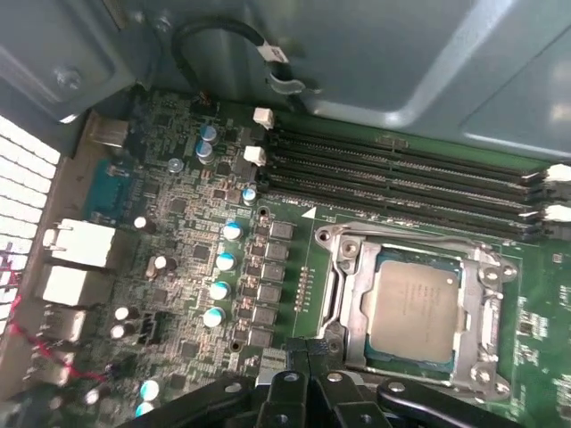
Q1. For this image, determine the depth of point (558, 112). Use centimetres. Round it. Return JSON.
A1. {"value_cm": 15}

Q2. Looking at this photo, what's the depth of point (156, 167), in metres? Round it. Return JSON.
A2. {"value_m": 0.19}

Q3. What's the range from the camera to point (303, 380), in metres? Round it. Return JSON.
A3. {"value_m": 0.11}

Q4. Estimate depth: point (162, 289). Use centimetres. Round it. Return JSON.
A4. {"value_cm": 17}

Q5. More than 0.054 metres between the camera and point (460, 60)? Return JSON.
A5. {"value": true}

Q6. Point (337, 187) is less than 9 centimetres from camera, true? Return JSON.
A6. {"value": false}

